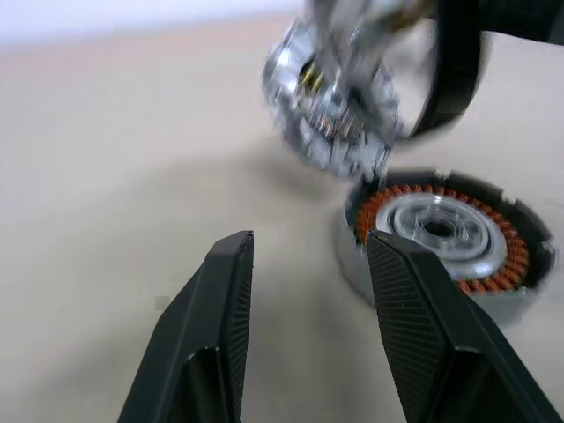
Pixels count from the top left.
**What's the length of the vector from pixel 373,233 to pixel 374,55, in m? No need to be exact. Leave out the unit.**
0.07

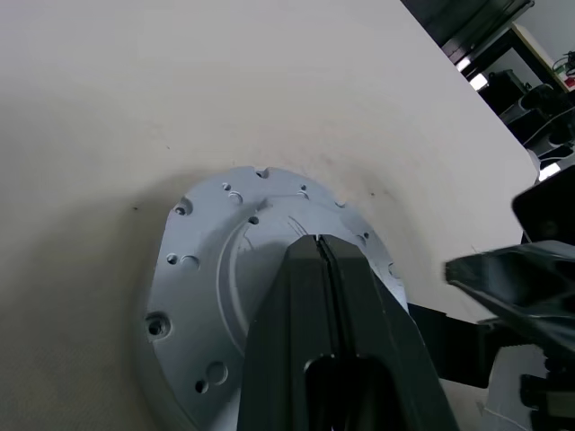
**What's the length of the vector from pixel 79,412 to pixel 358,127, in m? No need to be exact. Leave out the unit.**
0.23

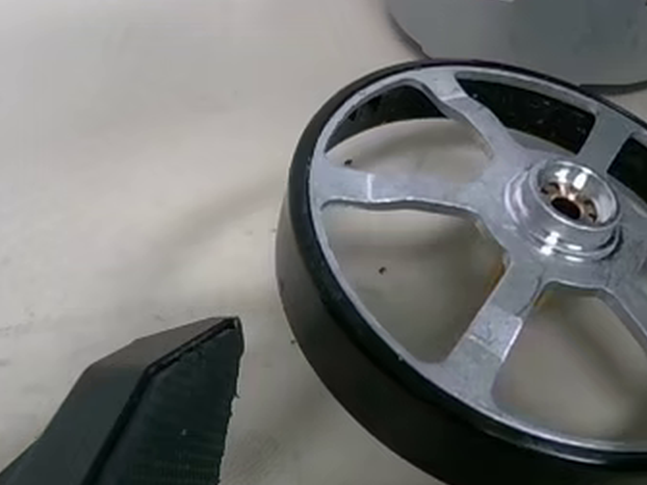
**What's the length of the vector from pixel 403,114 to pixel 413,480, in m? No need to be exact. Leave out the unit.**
0.06

